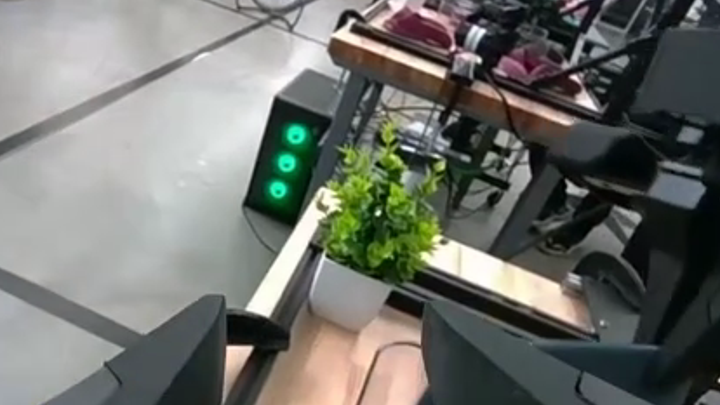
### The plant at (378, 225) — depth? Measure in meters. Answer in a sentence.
Its depth is about 0.47 metres.

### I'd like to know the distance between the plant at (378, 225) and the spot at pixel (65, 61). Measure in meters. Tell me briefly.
approx 3.04 metres

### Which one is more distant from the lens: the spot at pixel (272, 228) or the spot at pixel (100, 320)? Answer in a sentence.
The spot at pixel (272, 228) is deeper.

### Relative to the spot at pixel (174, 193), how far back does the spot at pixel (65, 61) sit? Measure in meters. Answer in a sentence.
It's 0.71 metres deeper.

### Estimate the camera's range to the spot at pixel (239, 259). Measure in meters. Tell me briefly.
Roughly 2.00 metres.

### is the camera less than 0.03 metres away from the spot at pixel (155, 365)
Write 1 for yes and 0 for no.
0

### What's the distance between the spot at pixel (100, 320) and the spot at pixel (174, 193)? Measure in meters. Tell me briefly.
Somewhere around 0.80 metres.

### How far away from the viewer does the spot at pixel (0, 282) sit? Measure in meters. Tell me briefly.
Around 1.49 metres.

